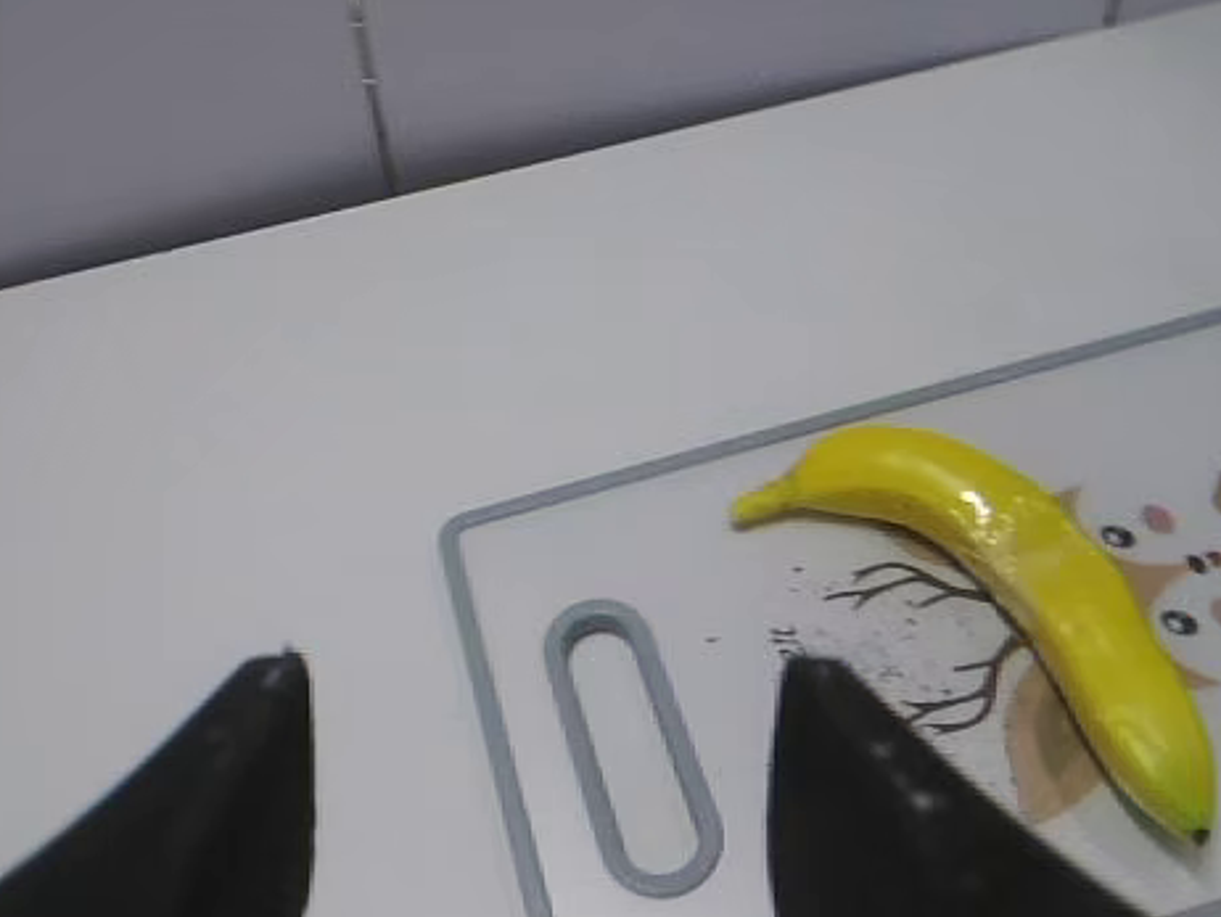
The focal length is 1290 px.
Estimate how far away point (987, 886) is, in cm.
8.0
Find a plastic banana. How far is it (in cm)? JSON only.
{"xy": [923, 482], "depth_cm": 47.1}
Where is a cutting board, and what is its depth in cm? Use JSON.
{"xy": [630, 627], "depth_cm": 47.7}
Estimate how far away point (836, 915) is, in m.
0.099
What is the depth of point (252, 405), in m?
0.583
